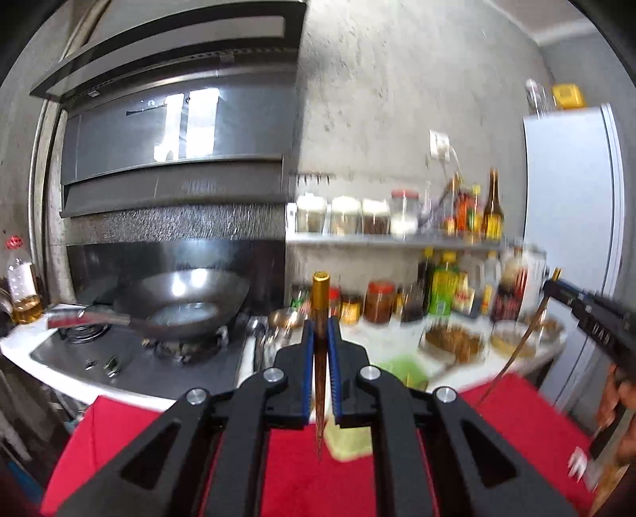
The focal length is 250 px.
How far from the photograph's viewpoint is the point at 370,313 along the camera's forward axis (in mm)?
769

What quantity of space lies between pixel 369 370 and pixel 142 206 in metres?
0.81

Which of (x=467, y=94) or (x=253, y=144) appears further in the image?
(x=467, y=94)

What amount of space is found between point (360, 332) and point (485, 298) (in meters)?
0.53

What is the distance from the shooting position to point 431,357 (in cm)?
57.9

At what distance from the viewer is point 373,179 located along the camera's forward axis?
0.73 metres

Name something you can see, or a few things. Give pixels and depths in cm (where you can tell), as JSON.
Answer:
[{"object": "wok", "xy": [183, 310], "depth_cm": 62.0}, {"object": "green utensil holder", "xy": [402, 368], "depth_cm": 36.2}, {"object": "red cloth", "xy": [131, 429]}, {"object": "gold cap", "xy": [320, 286]}, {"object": "white fridge", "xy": [572, 239]}, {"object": "stove", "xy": [135, 365], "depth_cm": 43.6}]

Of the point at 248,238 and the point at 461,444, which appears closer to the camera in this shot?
the point at 461,444

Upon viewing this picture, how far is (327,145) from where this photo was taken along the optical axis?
2.234ft

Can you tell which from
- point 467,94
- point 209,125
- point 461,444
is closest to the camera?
point 461,444

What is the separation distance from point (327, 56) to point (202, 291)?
857 millimetres

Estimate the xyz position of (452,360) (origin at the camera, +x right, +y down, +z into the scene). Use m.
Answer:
(0.353, 0.241, 0.540)

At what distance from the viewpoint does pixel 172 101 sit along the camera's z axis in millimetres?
509

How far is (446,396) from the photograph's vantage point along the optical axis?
0.06m

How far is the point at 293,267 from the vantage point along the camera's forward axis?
2.516 ft

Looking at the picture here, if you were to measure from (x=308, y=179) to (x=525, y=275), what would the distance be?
0.82m

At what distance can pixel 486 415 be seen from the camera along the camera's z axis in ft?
1.12

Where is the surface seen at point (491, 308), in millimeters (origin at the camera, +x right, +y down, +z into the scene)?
(669, 154, 760)
